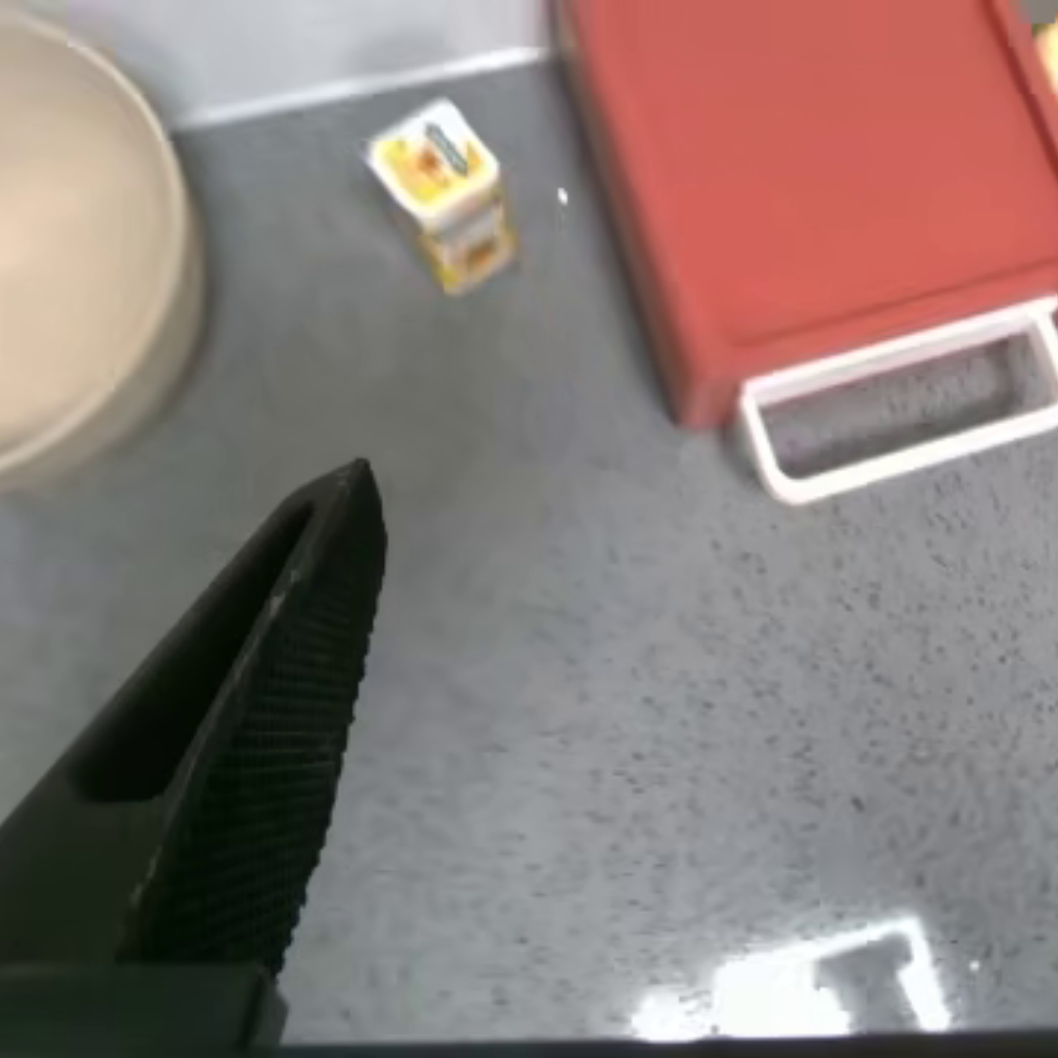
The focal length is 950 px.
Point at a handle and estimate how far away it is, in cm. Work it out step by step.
Pixel: (806, 380)
Edges: (892, 339), (928, 466)
Size in the image = sqrt((928 - 892)^2 + (466 - 339)^2) = 132 px
Actual size: about 5.8 cm
Distance from the camera = focal length * actual size / size in the image = 950 * 5.8 / 132 = 41.7 cm
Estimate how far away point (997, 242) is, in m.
0.41
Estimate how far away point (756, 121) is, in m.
0.41
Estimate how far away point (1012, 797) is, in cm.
43.2
